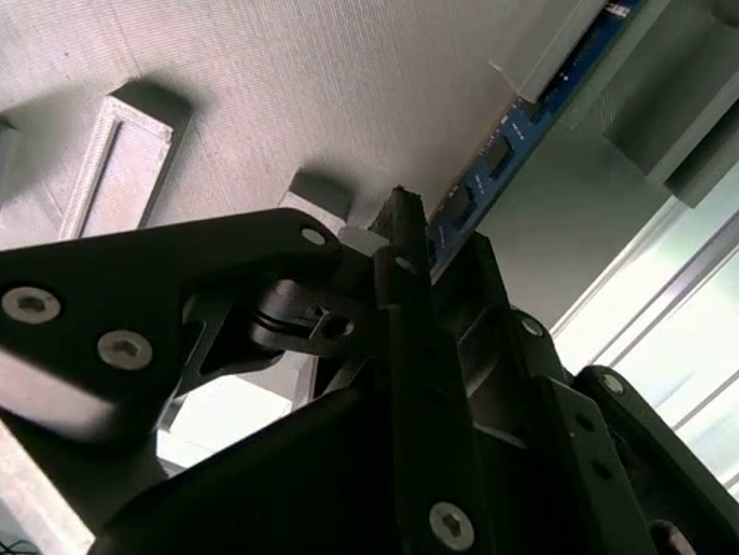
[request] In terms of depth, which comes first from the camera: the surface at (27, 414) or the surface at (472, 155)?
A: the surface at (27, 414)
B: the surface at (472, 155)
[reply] A
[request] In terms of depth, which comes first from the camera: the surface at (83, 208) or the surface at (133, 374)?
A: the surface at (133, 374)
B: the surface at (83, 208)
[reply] A
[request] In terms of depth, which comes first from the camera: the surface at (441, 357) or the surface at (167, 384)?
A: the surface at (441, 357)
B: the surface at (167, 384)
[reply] B
